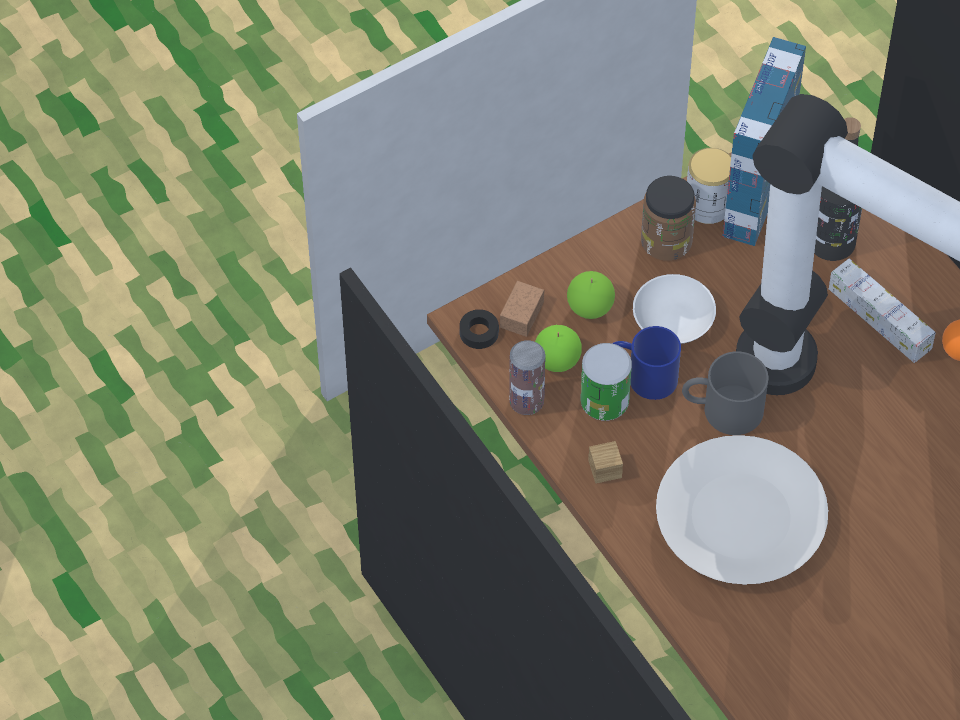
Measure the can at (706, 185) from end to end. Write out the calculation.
True span ≈ 12.1 cm
Edge pixels: (703, 222), (711, 148)
Apparent span = √((711 − 703)² + (222 − 148)²) = 74 px
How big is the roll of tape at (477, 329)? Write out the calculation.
True span ≈ 6.0 cm
Edge pixels: (459, 329), (498, 329)
Apparent span = 498 − 459 = 39 px
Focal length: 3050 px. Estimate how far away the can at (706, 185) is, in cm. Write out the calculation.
Depth = focal length × true span ÷ apparent span = 3050 × 12.1 ÷ 74 = 498.7 cm
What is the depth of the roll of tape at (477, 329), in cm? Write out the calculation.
Depth = focal length × true span ÷ apparent span = 3050 × 6.0 ÷ 39 = 469.2 cm
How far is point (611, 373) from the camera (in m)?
4.549
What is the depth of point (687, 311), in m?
4.737
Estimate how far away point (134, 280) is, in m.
5.637
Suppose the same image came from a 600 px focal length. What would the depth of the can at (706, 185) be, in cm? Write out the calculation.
Depth = focal length × true span ÷ apparent span = 600 × 12.1 ÷ 74 = 98.1 cm
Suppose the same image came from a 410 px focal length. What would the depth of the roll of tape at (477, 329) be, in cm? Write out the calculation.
Depth = focal length × true span ÷ apparent span = 410 × 6.0 ÷ 39 = 63.1 cm
